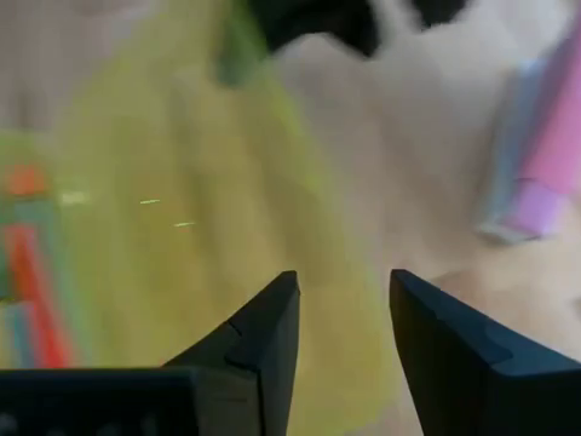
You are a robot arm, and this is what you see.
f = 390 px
[INFO] greater camera distance (pixel (x=288, y=367), pixel (x=128, y=374)): pixel (x=288, y=367)
[INFO] greater camera distance (pixel (x=525, y=112), pixel (x=65, y=316)): pixel (x=525, y=112)
[INFO] pixel (x=346, y=240) depth value (inches): 10.2
[INFO] estimated 3D distance, pixel (x=288, y=367) to pixel (x=446, y=183) (inches): 9.1
[INFO] distance between pixel (x=525, y=112) and pixel (x=128, y=374) (inches): 12.5
[INFO] dist pixel (x=65, y=316) to pixel (x=391, y=221) (inches): 8.2
[INFO] sensor-to-pixel (x=446, y=183) distance (inches): 10.9
